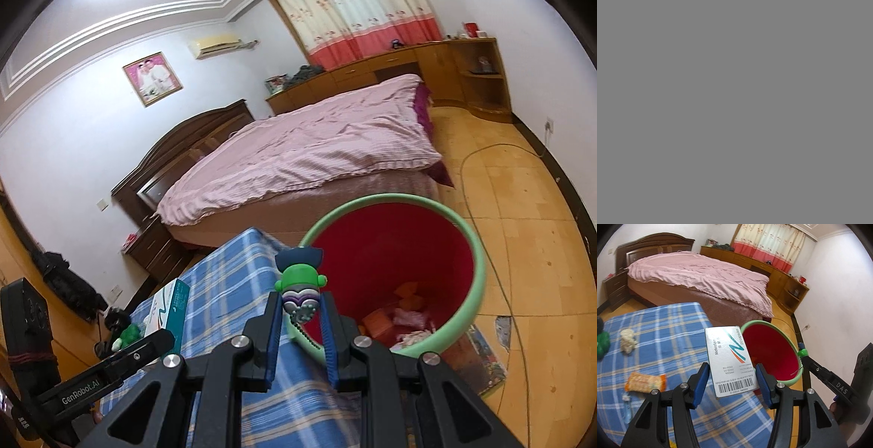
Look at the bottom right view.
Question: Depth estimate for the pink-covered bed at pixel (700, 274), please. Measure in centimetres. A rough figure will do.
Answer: It's about 81cm away.

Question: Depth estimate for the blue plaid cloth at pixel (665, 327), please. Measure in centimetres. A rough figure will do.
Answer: It's about 27cm away.

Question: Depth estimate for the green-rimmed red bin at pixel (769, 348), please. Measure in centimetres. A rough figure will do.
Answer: It's about 45cm away.

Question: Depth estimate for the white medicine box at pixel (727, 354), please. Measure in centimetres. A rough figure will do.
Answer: It's about 12cm away.

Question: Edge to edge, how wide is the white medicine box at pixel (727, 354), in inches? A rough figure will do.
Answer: roughly 2in

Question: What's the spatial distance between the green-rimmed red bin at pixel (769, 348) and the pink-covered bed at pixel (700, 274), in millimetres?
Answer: About 867mm apart.

